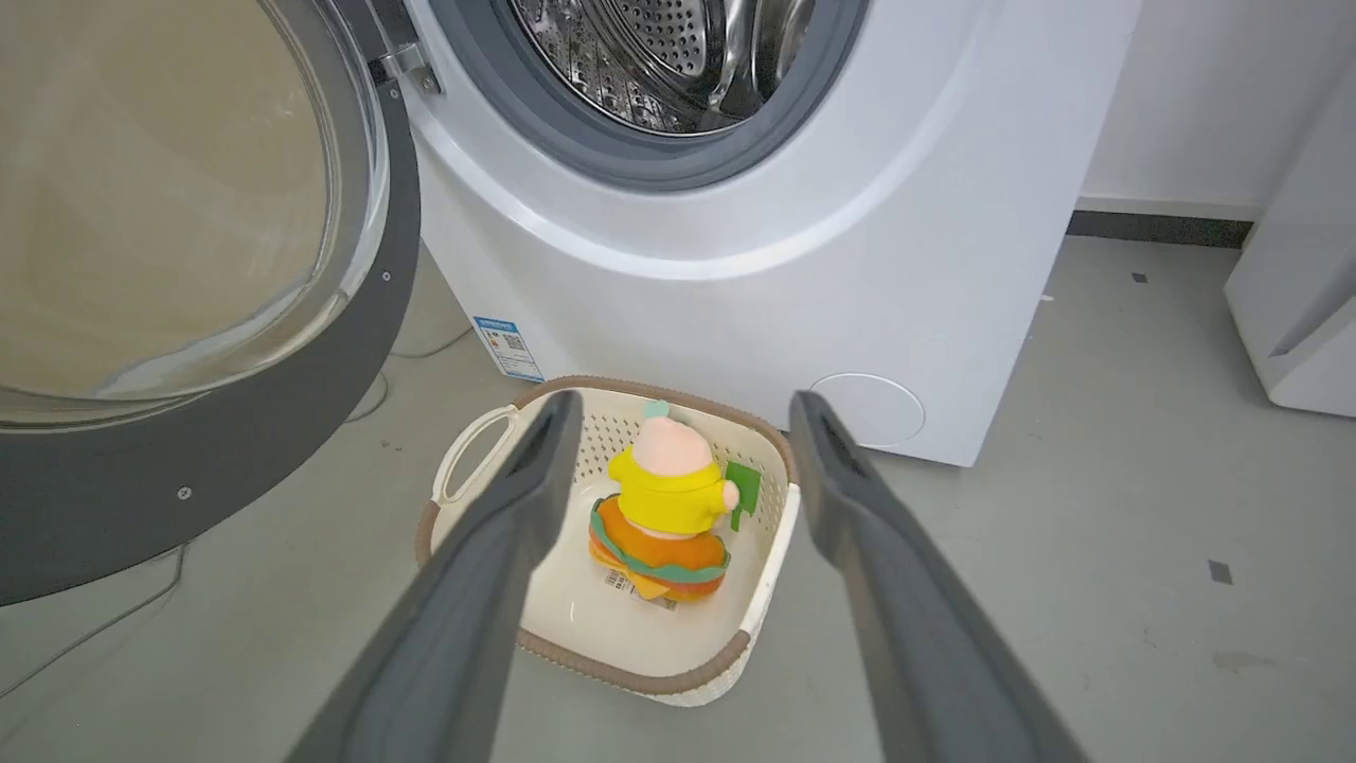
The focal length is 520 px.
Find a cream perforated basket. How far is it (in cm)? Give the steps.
Position in the image: (665, 648)
Edges: (559, 665), (655, 388)
Size in pixels = √((655 - 559)² + (665 - 388)²) = 293 px
Actual size ≈ 24.9 cm
Distance from the camera = focal length × actual size / size in pixels = 520 × 24.9 / 293 = 44.2 cm
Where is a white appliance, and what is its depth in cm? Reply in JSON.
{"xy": [835, 273], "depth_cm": 42.3}
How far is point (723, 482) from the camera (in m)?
0.465
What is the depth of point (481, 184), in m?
0.509
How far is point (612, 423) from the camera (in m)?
0.557
